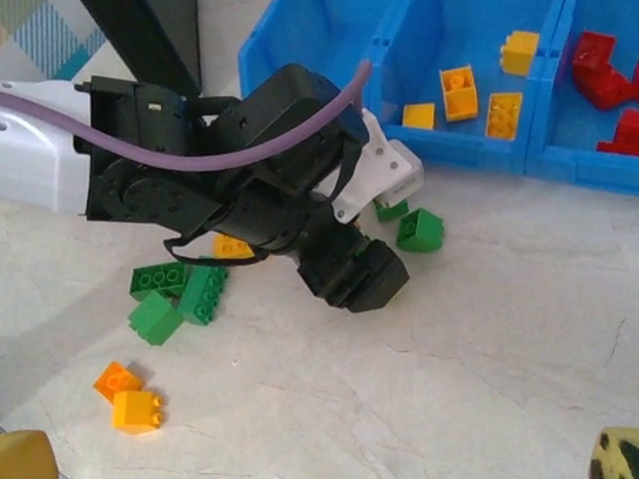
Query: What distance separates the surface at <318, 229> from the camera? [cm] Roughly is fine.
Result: 41
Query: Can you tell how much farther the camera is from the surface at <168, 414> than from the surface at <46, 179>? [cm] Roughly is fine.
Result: 20
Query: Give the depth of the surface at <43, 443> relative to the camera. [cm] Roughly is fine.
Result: 9
